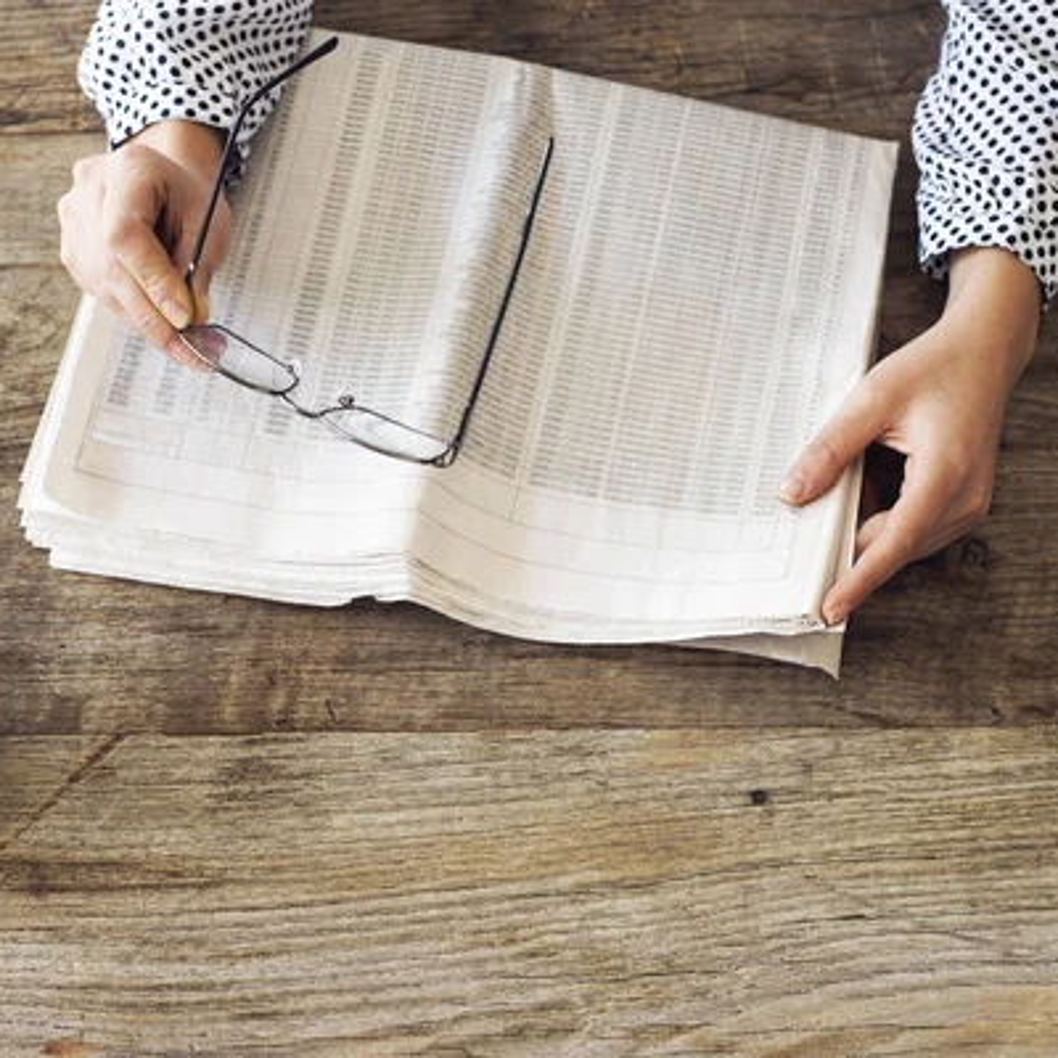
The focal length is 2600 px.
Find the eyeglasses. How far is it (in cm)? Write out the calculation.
Pixel: (286, 376)
Opposite edges: (218, 170), (445, 466)
Size in pixels = sqrt((445 - 218)^2 + (466 - 170)^2) = 373 px
Physical size: about 16.6 cm
Distance = focal length * physical size / size in pixels = 2600 * 16.6 / 373 = 115.7 cm
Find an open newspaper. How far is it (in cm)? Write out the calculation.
Pixel: (569, 395)
Opposite edges: (38, 435), (871, 308)
Size in pixels = sqrt((871 - 38)^2 + (435 - 308)^2) = 843 px
Physical size: about 38.3 cm
Distance = focal length * physical size / size in pixels = 2600 * 38.3 / 843 = 118.1 cm
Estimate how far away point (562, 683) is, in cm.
113.0
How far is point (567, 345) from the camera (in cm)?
119.1
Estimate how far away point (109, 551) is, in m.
1.14
